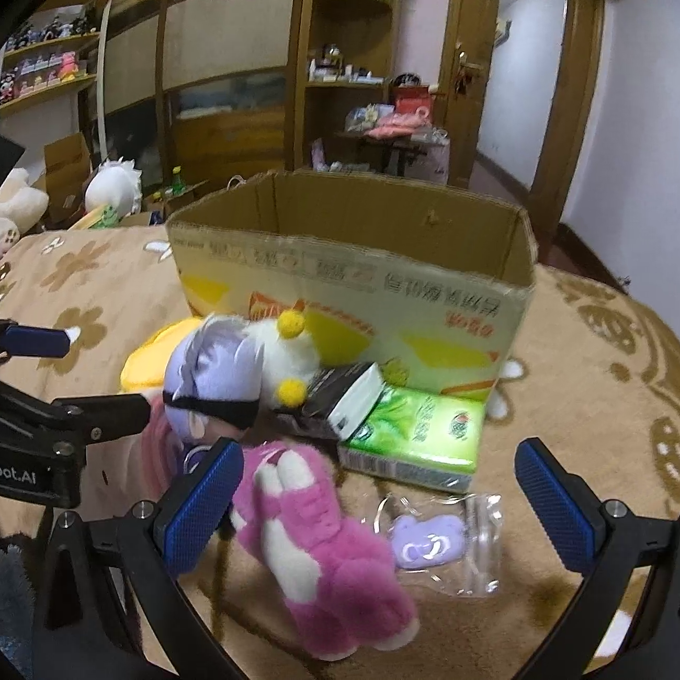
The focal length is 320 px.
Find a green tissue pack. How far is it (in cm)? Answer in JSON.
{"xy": [417, 438], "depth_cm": 16.3}
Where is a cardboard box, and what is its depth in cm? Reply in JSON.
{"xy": [373, 256], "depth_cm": 14.7}
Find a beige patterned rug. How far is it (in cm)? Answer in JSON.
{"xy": [597, 378], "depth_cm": 23.9}
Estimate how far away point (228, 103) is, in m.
1.03
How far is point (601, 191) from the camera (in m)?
1.34
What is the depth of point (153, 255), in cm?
36.6
